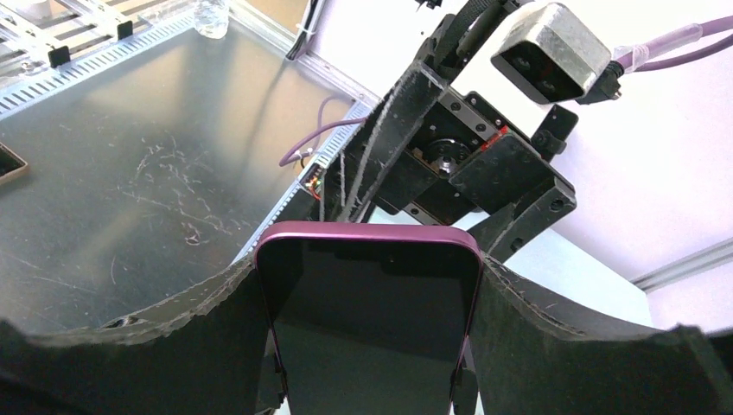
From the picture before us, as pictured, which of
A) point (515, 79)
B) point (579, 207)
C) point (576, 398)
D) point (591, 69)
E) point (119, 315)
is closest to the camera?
point (576, 398)

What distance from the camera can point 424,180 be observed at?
24.4cm

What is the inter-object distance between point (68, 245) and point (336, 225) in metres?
0.454

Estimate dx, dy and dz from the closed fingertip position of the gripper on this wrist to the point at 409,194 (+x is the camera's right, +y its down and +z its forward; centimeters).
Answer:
(2.8, -2.7, 10.5)

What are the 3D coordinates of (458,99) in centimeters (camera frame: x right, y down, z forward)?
(5.0, -6.1, 21.1)

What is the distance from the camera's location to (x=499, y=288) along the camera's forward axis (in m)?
0.100

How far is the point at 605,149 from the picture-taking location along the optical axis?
765 millimetres

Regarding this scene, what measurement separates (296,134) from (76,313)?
1.381ft

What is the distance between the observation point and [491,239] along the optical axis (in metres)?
0.225

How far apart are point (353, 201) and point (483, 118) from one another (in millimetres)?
90

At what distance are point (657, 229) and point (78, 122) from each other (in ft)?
3.692

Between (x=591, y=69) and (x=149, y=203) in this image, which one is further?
(x=149, y=203)

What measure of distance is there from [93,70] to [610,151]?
950 millimetres

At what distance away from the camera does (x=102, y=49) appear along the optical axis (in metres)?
0.596

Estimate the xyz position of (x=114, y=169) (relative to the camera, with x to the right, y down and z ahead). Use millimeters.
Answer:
(-341, -51, 492)

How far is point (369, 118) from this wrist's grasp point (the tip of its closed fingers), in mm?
102

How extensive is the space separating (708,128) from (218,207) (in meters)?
0.862

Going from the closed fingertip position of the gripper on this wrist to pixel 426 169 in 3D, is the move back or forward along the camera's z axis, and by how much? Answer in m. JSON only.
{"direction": "forward", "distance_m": 0.089}

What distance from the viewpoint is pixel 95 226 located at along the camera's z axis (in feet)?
1.458

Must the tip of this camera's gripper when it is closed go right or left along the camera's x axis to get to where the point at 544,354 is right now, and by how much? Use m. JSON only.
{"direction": "right", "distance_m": 0.036}

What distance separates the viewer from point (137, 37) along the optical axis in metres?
0.642

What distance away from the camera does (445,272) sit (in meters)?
0.113

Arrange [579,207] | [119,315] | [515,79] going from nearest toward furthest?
[515,79] < [119,315] < [579,207]

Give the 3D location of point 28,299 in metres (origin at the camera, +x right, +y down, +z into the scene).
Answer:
(-0.351, 0.094, 0.378)

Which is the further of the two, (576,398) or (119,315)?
(119,315)

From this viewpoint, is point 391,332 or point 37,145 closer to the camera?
point 391,332

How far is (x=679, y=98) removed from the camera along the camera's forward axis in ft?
2.164
